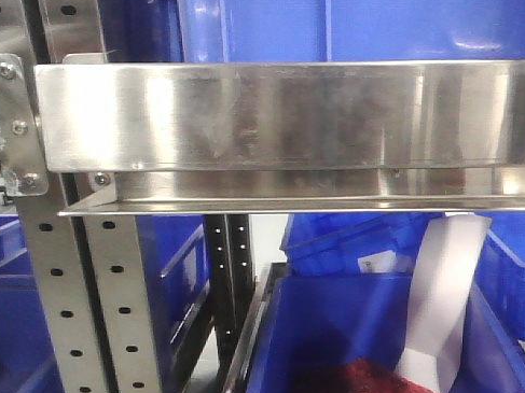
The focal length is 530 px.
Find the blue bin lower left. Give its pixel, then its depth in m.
(21, 379), 0.983 m
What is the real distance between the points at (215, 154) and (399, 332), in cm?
70.8
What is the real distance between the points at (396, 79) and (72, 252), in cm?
36.9
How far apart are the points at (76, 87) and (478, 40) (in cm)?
26.3
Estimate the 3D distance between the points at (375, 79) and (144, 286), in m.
0.342
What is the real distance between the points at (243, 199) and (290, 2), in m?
0.140
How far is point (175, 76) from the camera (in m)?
0.339
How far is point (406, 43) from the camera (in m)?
0.346
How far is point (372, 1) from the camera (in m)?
0.342
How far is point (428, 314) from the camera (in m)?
0.943
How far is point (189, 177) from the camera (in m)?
0.386
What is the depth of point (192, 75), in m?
0.339
